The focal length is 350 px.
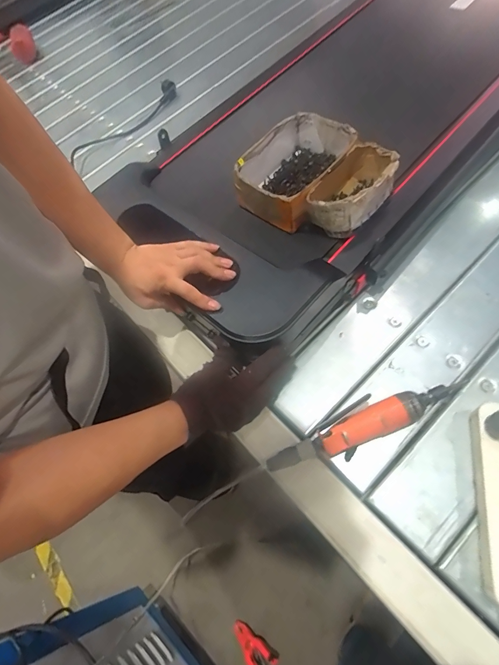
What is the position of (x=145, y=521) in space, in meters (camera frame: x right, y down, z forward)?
(-0.349, 0.633, 1.169)

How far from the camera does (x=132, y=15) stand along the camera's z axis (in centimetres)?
133.8

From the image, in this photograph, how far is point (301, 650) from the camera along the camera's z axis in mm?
959

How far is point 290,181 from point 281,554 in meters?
1.065

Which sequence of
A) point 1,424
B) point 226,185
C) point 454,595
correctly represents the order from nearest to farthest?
1. point 1,424
2. point 454,595
3. point 226,185

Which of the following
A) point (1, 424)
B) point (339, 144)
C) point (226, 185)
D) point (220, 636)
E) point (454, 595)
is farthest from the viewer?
point (220, 636)

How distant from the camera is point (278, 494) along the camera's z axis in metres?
1.116

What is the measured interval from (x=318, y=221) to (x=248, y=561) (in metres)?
1.072

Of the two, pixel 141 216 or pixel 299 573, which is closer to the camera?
pixel 141 216

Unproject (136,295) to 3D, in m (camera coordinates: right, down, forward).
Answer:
(-0.162, -0.054, 0.499)

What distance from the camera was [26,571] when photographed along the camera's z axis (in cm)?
117.6

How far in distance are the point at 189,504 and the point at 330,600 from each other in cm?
49.4

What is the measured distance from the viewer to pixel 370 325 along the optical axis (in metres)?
0.558

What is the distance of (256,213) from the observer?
58.6cm

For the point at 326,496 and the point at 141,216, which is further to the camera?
the point at 141,216

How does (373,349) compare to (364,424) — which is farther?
(373,349)

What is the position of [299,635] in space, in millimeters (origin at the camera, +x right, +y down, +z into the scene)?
(140, 847, 979)

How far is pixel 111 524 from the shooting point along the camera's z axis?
1186mm

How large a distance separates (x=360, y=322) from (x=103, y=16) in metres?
1.555

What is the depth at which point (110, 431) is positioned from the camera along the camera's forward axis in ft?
1.303

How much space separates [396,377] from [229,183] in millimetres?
524

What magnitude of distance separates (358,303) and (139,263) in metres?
0.350

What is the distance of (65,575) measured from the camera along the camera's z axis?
3.849ft
